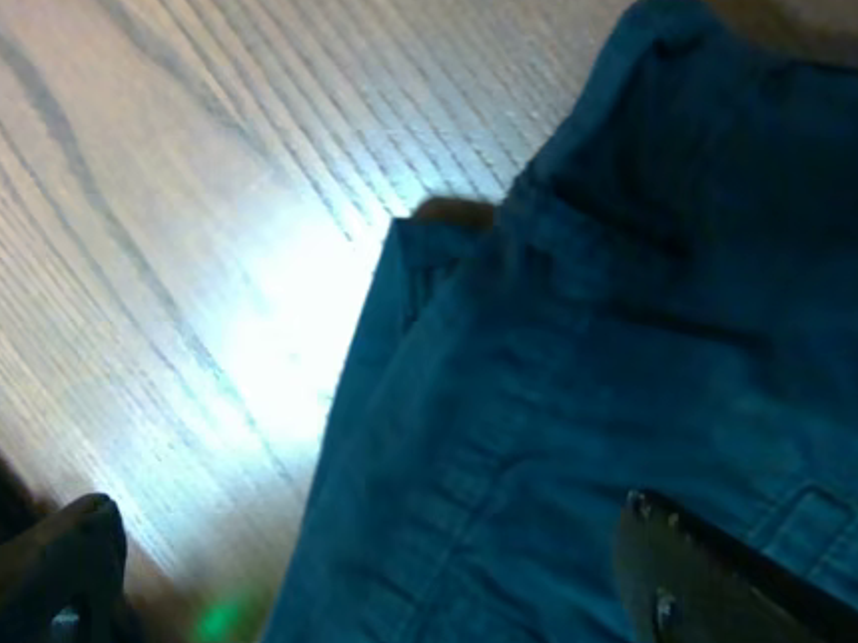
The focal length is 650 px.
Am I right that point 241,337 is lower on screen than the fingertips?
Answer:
no
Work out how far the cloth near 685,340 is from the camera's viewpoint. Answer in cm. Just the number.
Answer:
15.5
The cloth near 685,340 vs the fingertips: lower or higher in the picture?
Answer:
higher
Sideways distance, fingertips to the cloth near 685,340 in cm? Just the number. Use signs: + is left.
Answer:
-7.6
